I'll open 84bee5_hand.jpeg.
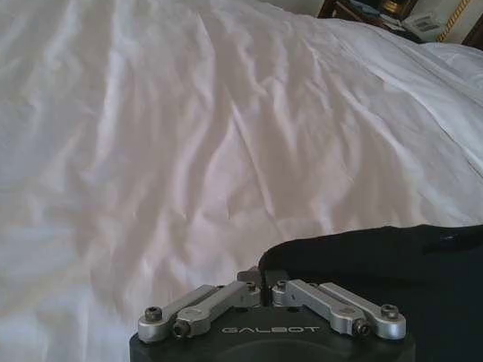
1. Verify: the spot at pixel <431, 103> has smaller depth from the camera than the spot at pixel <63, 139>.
No.
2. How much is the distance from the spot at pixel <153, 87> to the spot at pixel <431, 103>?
That's roughly 742 mm.
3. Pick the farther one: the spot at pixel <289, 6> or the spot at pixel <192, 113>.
It would be the spot at pixel <289, 6>.
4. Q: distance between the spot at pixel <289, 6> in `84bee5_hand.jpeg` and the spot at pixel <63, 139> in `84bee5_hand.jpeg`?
3263 mm
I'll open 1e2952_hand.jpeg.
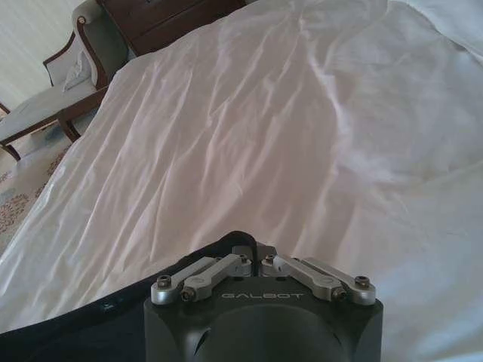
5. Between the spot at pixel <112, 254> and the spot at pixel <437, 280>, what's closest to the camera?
The spot at pixel <437, 280> is nearer.
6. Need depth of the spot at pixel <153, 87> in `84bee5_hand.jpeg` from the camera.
The camera is 588 mm from the spot at pixel <153, 87> in `84bee5_hand.jpeg`.
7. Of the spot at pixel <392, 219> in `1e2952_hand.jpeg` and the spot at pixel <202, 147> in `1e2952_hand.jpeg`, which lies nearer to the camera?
The spot at pixel <392, 219> in `1e2952_hand.jpeg` is the nearer one.
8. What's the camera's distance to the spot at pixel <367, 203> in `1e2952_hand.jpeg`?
About 396 mm from the camera.
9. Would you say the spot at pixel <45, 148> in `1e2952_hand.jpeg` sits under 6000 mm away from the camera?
Yes.
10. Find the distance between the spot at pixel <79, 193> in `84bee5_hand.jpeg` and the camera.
It's roughly 386 mm from the lens.
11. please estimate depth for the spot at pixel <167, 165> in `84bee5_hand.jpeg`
470 mm, roughly.
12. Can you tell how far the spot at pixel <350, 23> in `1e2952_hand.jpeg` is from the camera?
I'd estimate 745 mm.
